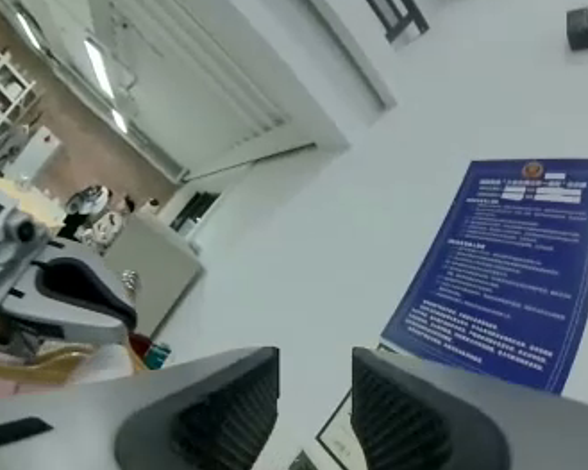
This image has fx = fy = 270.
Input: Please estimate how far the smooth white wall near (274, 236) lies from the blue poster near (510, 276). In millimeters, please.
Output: 837
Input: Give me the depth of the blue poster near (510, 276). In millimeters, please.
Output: 357
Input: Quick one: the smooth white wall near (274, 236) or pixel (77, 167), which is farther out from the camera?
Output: pixel (77, 167)
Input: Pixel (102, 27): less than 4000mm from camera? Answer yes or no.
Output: yes
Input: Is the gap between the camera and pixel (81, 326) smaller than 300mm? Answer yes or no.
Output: yes
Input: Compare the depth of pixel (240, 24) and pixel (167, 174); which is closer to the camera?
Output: pixel (240, 24)
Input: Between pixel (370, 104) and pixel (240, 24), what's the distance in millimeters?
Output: 665
